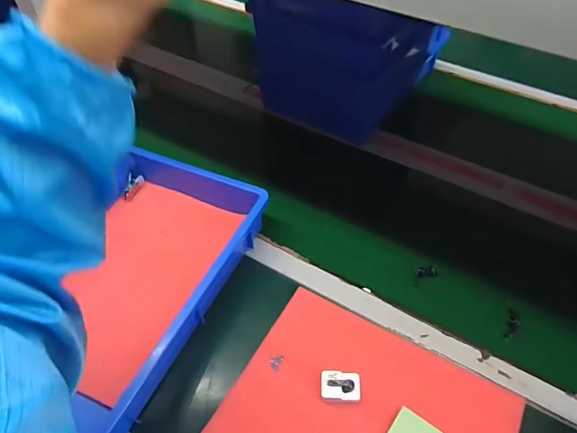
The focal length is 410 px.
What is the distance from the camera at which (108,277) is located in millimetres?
592

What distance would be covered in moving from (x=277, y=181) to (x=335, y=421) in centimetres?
73.4

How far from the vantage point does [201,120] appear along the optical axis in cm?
108.3

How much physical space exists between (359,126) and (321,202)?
283mm

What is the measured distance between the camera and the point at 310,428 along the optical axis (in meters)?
0.487

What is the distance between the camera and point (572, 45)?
0.989 ft

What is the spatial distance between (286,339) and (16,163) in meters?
0.398

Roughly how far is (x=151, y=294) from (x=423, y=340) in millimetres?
413

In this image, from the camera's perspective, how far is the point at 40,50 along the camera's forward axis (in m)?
0.238

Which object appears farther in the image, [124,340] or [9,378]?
[124,340]

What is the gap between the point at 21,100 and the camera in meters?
0.243

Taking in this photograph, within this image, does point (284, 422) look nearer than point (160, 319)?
Yes

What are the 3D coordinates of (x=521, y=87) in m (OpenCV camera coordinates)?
(0.592, -0.325, 1.020)

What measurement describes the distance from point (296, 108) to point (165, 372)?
0.621 m

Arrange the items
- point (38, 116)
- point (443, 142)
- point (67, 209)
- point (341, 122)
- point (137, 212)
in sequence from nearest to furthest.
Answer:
point (38, 116)
point (67, 209)
point (137, 212)
point (341, 122)
point (443, 142)

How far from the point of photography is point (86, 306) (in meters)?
0.553

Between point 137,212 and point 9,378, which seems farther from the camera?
point 137,212

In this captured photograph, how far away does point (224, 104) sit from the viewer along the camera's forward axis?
1040 millimetres

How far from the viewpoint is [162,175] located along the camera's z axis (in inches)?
29.30

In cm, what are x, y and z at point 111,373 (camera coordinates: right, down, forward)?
(-24.1, 21.7, 55.9)

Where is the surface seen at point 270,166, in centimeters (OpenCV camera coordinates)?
(-4.4, -12.9, 110.6)

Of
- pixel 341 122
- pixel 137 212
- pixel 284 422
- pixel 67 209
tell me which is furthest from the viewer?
pixel 341 122

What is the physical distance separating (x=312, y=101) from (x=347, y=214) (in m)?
0.336
